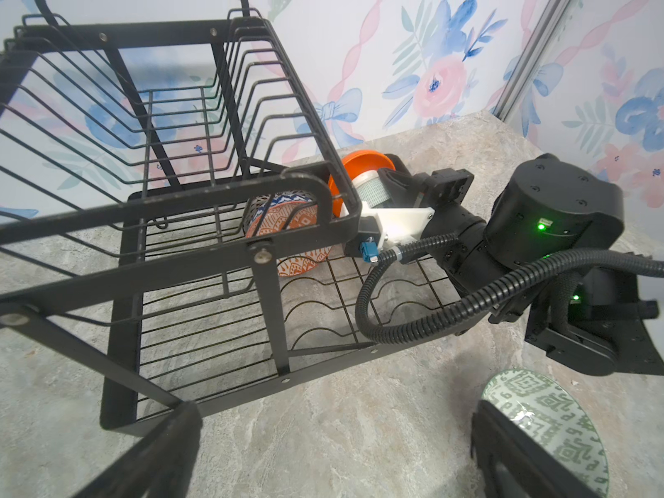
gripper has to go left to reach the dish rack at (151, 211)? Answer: Yes.
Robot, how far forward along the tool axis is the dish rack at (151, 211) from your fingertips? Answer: ~3.3 cm.
